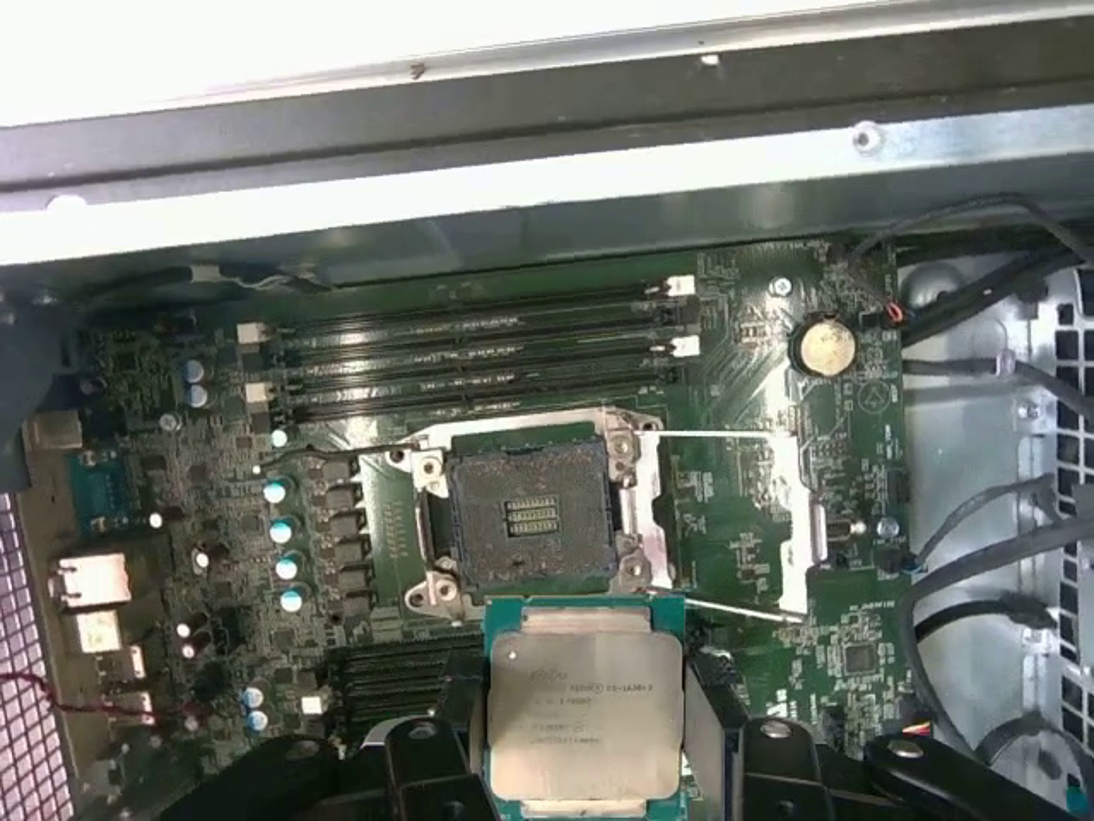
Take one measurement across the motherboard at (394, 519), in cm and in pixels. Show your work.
Physical size ≈ 30.5 cm
Opposite edges: (79, 536), (906, 493)
Size in pixels = √((906 - 79)² + (536 - 493)²) = 828 px
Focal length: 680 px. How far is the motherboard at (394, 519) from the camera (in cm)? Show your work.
Distance = focal length × physical size / size in pixels = 680 × 30.5 / 828 = 25.0 cm
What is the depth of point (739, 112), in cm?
9.7
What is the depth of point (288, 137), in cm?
9.5
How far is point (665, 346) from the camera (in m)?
0.24
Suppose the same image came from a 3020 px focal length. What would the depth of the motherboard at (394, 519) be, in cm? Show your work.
Distance = focal length × physical size / size in pixels = 3020 × 30.5 / 828 = 111.2 cm
